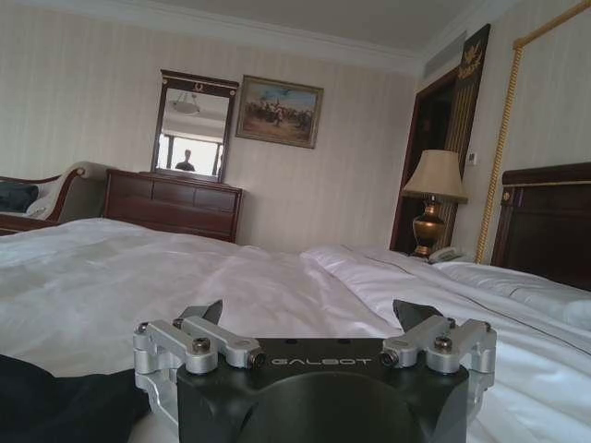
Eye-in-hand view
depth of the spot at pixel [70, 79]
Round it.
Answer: Approximately 338 cm
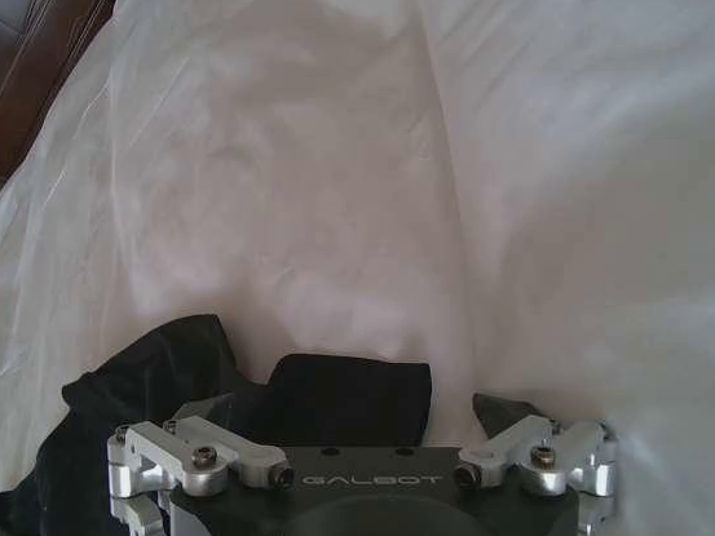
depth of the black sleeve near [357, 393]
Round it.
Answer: Approximately 23 cm
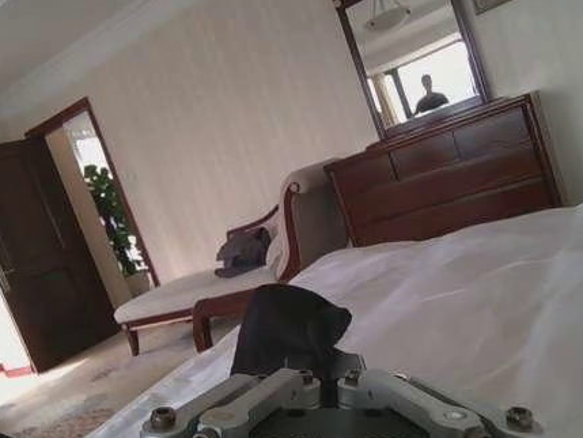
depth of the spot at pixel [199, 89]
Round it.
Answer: Approximately 394 cm
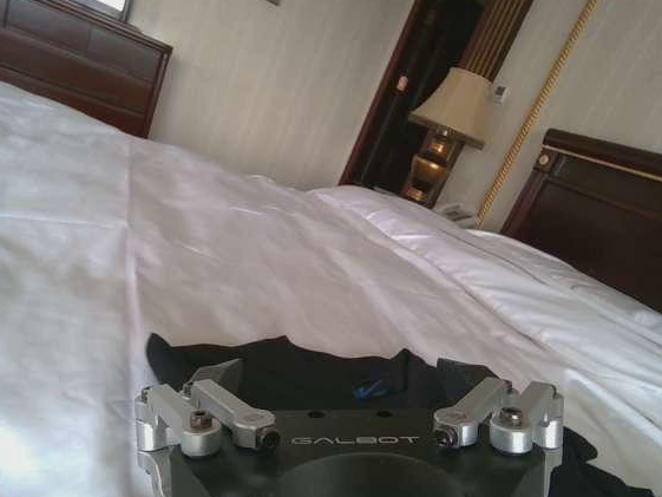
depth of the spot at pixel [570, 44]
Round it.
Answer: Approximately 226 cm
